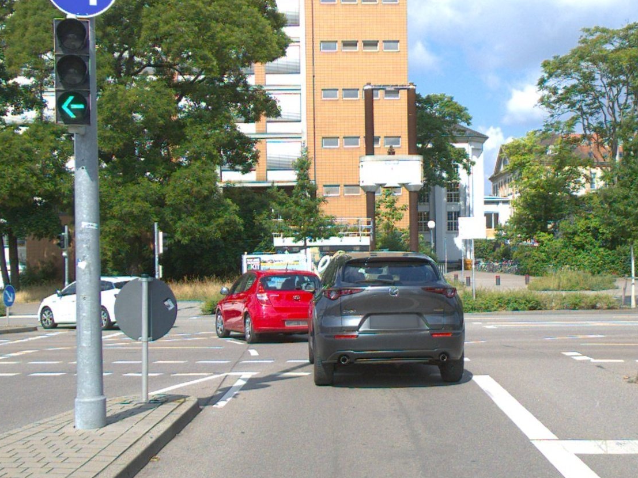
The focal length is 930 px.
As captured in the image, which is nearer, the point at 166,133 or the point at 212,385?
the point at 212,385

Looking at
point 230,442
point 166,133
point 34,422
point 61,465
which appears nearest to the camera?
point 61,465

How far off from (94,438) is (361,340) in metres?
3.74

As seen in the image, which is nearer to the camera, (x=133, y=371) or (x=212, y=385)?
(x=212, y=385)

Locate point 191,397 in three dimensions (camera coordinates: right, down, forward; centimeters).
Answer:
(-126, 149, 932)

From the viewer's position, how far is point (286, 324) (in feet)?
60.5

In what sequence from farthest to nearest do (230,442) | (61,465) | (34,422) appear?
(34,422) → (230,442) → (61,465)

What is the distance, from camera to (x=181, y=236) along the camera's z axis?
154 feet

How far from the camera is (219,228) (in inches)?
1892

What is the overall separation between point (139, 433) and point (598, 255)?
59534 millimetres

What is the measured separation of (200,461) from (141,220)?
39405 mm

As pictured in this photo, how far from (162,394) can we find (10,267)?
178 feet

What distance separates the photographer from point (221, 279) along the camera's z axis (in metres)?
53.8

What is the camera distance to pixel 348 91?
73758 mm

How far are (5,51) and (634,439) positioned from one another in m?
53.1

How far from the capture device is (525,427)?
8186 mm

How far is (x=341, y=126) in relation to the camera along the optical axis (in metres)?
73.5

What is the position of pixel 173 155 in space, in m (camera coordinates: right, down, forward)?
(-7.39, -4.04, 48.15)

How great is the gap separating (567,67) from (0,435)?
60.9 m

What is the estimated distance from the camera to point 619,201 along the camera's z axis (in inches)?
1272

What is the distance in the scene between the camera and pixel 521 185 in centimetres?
7085

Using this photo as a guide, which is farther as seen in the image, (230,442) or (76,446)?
(230,442)

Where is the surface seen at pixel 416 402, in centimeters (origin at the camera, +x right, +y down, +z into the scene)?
(101, 161, 959)
